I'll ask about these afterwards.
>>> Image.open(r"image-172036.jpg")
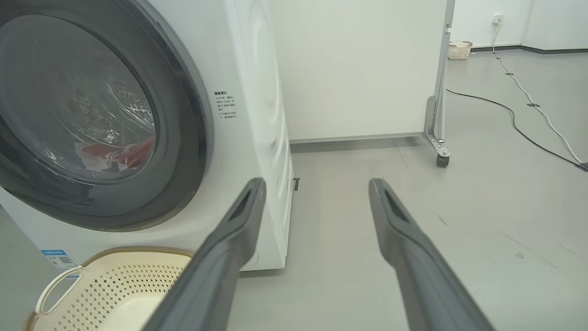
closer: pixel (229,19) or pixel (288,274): pixel (229,19)
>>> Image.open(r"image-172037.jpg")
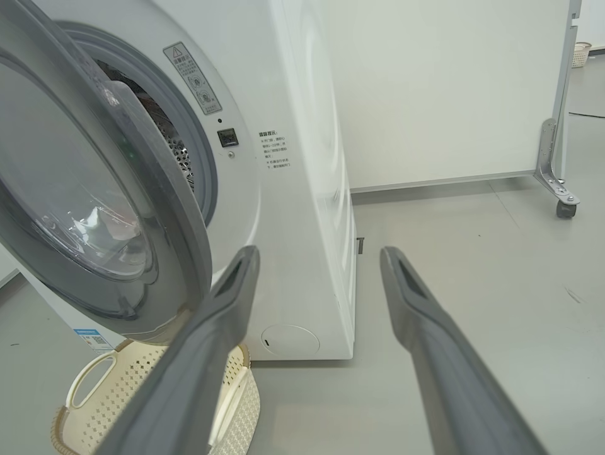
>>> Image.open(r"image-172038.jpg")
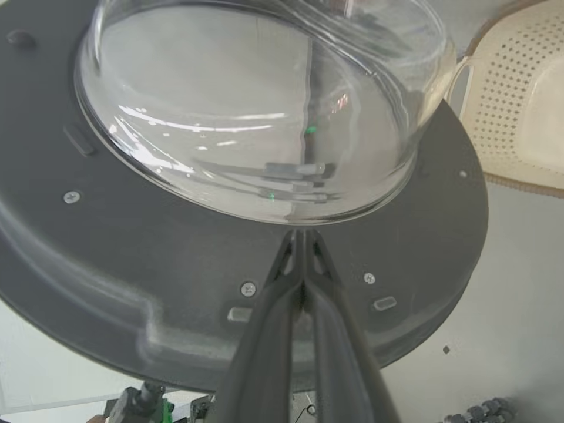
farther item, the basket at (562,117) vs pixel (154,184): the basket at (562,117)
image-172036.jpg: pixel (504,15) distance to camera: 245.4 centimetres
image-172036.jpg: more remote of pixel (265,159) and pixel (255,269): pixel (255,269)
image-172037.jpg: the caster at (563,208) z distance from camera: 79.4 centimetres
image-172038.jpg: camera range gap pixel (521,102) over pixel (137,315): 27.0 centimetres
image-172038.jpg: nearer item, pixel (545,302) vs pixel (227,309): pixel (227,309)
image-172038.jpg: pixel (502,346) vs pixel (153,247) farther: pixel (502,346)
